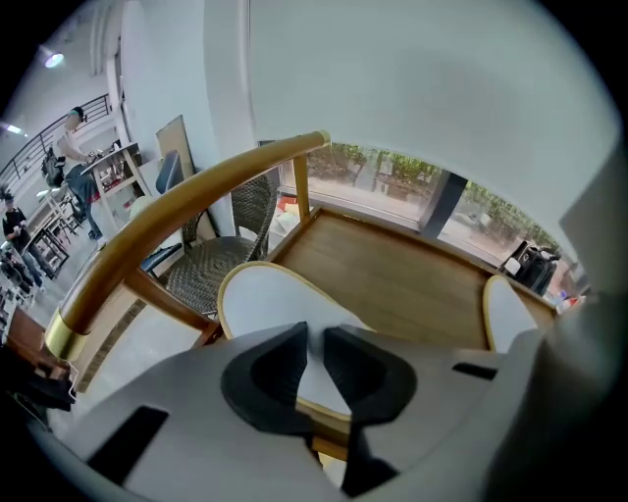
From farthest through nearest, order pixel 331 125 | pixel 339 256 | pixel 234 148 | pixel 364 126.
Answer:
1. pixel 234 148
2. pixel 331 125
3. pixel 364 126
4. pixel 339 256

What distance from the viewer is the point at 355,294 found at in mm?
175

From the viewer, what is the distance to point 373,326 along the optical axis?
0.149 meters

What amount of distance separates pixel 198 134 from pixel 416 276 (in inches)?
38.76

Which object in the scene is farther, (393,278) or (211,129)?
(211,129)

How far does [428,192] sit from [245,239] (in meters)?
0.913

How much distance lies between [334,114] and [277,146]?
46.9 cm

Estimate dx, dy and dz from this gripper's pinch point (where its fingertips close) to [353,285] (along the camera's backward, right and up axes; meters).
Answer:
(-0.073, 0.044, 0.008)

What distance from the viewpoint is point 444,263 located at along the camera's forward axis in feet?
0.642

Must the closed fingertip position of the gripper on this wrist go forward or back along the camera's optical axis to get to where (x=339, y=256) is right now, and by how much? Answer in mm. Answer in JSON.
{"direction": "forward", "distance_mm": 104}

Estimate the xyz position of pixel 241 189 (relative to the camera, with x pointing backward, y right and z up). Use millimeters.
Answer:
(-544, -291, 248)

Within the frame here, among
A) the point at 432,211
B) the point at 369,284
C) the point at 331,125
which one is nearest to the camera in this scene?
the point at 369,284

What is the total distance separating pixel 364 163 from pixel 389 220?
1.104ft

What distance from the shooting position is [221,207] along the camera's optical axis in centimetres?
78.5

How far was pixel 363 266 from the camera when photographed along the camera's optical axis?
0.202 meters

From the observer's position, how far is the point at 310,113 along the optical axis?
1.448 ft

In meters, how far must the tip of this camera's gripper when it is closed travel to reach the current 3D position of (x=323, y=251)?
0.122

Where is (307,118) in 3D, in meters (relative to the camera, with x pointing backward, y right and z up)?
(-0.459, -0.022, 0.513)

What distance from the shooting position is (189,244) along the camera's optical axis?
0.617 meters

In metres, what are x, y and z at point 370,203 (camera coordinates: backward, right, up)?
(-0.783, 0.321, 0.267)

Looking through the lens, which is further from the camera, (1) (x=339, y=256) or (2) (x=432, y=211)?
(2) (x=432, y=211)

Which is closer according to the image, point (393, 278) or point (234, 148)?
point (393, 278)

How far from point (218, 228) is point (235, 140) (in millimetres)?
710

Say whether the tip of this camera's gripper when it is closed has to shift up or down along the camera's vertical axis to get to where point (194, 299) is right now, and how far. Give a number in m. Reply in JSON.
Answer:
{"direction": "down", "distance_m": 0.133}

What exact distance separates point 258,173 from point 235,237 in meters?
0.641

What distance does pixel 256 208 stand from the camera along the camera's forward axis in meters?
0.541

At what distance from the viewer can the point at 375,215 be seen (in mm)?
720
